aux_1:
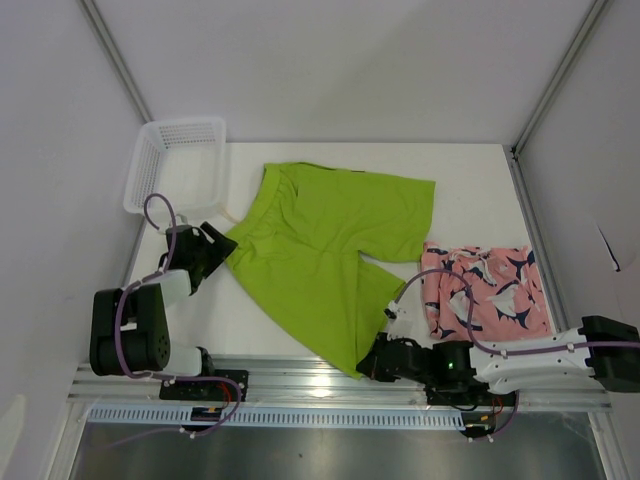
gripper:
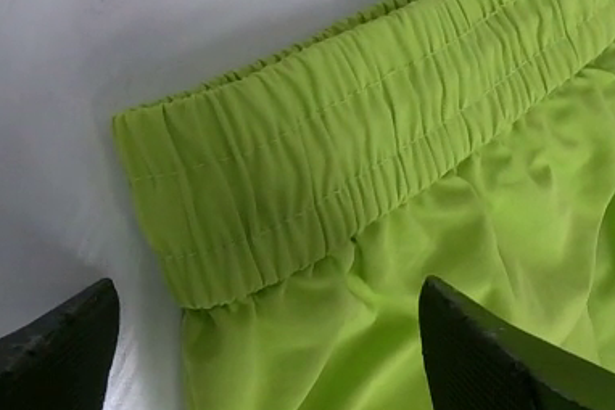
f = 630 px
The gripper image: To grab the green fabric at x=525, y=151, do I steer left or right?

right

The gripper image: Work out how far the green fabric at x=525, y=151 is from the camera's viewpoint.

about 208mm

